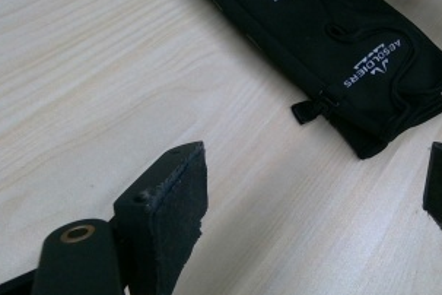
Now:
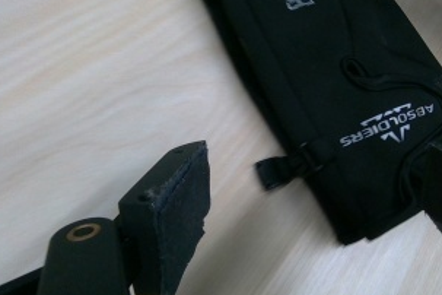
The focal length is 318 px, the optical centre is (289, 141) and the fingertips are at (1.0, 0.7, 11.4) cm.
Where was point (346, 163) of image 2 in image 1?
[353, 97]
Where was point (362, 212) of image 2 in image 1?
[376, 121]
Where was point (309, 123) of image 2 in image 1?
[318, 78]
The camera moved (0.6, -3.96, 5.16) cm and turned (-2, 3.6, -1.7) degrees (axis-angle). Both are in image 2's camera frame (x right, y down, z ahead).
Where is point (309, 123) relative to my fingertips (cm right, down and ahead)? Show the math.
In image 1: (318, 78)
Lens distortion: small
With the camera's turn undone = (318, 78) rotated by (2, -3.6, 1.7) degrees = (300, 67)
Shift in y = 67 - 123 = -56 px
Pixels from centre = 67 - 141 = -74 px
Depth = (focal length × move down - pixels from centre × move ahead) / shift = (318 × (-3.96) - (-74) × 5.16) / (-56) = (-1259.28 - (-381.84)) / (-56) = -877.44 / (-56) = 15.7 cm
Right of the camera = (x - centre x) × depth / focal length = (309 - 289) × 15.7 / 318 = 1.0 cm
Down from the camera = (y - centre y) × depth / focal length = (123 - 141) × 15.7 / 318 = -0.9 cm
Offset = (right, down, depth) - fingertips = (1.0, -0.9, 15.7) - (1.0, 0.7, 11.4) = (0.0, -1.6, 4.3) cm
Would closing now pinch that exact spot? no
